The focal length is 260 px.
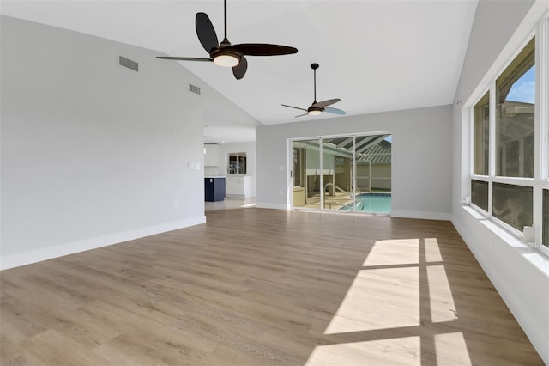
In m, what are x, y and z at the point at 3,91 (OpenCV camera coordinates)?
(-3.22, -1.09, 3.11)

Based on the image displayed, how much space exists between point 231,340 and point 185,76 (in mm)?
5246

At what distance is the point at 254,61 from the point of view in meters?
4.97

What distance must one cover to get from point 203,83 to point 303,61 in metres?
2.42

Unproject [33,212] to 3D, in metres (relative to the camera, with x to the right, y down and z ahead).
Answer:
(-3.09, 0.38, 3.36)

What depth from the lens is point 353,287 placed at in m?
2.46

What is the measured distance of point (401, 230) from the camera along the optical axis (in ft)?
16.1

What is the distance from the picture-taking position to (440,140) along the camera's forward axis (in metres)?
6.01

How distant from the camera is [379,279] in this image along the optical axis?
2.64 metres

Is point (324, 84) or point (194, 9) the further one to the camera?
point (324, 84)

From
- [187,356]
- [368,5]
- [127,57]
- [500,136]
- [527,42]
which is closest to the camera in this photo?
[187,356]

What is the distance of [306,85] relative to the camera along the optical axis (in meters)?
5.64

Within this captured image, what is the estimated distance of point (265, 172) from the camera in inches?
331

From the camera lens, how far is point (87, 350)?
161 centimetres

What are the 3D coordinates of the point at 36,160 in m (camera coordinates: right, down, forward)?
(-3.07, -0.29, 3.38)

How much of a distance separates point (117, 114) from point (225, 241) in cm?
274

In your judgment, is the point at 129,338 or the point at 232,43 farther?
the point at 232,43

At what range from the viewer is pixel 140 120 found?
184 inches

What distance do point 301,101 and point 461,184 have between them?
3801 millimetres

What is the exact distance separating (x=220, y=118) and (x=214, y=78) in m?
1.98

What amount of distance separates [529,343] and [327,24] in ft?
13.4

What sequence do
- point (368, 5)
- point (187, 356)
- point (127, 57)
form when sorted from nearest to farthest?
point (187, 356) < point (368, 5) < point (127, 57)

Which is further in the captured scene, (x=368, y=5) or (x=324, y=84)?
(x=324, y=84)
